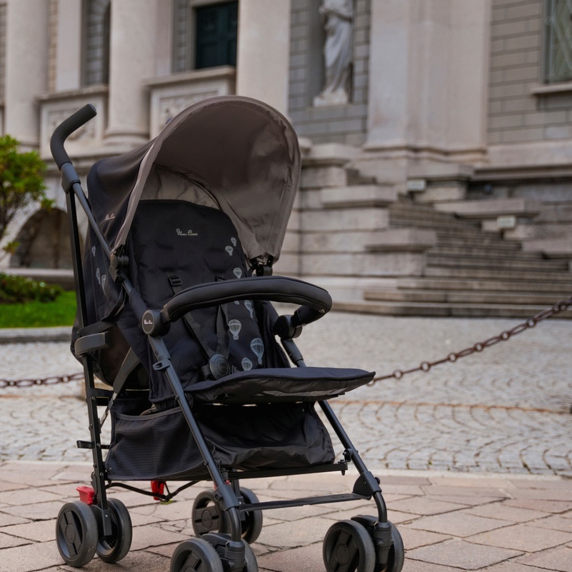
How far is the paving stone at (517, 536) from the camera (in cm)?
389.5
